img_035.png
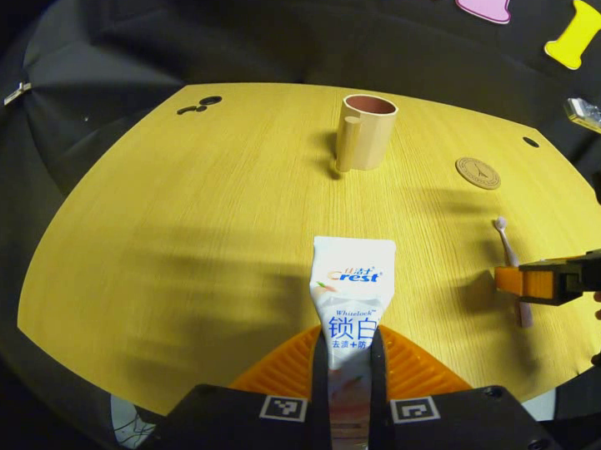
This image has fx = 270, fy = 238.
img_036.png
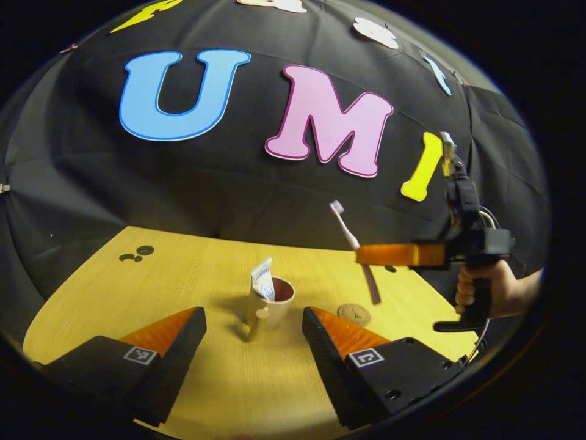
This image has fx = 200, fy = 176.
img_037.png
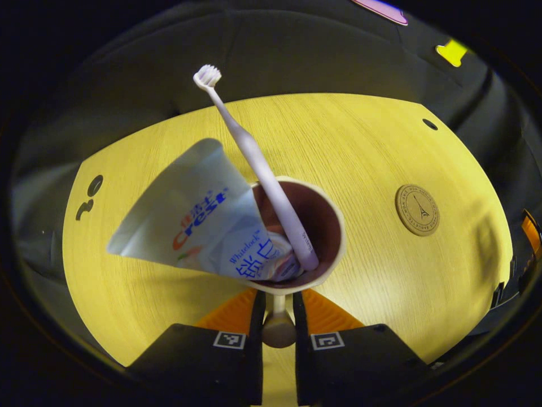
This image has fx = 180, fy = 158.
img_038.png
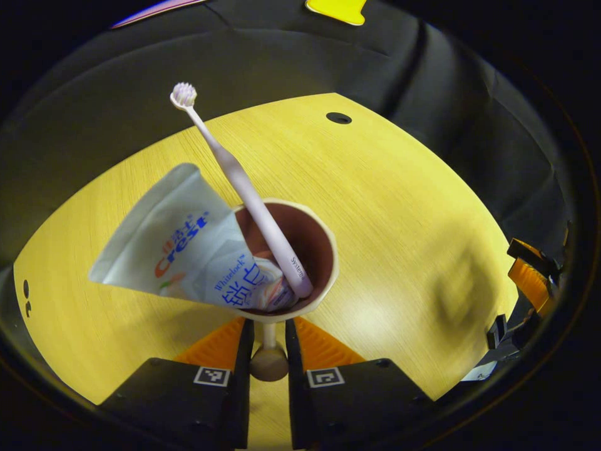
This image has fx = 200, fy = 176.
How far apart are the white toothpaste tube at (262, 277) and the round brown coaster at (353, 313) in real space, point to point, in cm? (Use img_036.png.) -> Best guess: 27.4 cm.
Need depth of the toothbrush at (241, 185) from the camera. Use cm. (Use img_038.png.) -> Roughly 10.4 cm.
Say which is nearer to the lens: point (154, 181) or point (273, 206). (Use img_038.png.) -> Point (273, 206) sits closer.
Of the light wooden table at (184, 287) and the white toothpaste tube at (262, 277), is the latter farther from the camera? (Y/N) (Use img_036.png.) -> N
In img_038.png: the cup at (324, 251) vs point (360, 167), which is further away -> It's point (360, 167).
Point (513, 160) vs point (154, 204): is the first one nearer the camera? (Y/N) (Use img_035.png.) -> N
